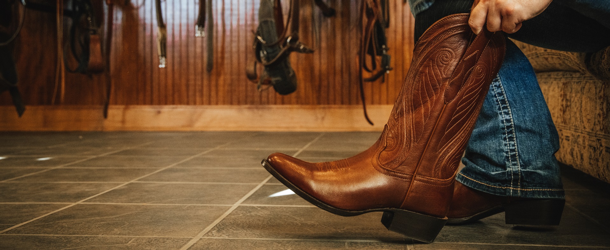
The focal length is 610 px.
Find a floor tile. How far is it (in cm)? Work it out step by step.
Pixel: (125, 220)
Edge pixels: (6, 233), (227, 207)
Size in the image = sqrt((227 - 6)**2 + (233 - 207)**2) = 223 px
Actual size ~ 42.1 cm
Depth = focal length * actual size / size in the image = 610 * 42.1 / 223 = 115.2 cm
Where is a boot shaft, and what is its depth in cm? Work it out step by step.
Pixel: (440, 99)
Edge pixels: (407, 175), (468, 15)
Size in the image = sqrt((468 - 407)**2 + (175 - 15)**2) = 171 px
Actual size ~ 26.9 cm
Depth = focal length * actual size / size in the image = 610 * 26.9 / 171 = 96.0 cm
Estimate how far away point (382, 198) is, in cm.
97.2
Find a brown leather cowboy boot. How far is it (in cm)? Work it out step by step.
Pixel: (410, 138)
Edge pixels: (345, 214), (498, 33)
Size in the image = sqrt((498 - 345)**2 + (214 - 33)**2) = 237 px
Actual size ~ 37.7 cm
Depth = focal length * actual size / size in the image = 610 * 37.7 / 237 = 97.0 cm
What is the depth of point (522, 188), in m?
1.055
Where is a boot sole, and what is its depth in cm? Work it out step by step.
Pixel: (389, 216)
Edge pixels: (263, 166), (437, 232)
Size in the image = sqrt((437 - 263)**2 + (232 - 166)**2) = 186 px
Actual size ~ 29.7 cm
Depth = focal length * actual size / size in the image = 610 * 29.7 / 186 = 97.4 cm
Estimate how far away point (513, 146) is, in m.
1.062
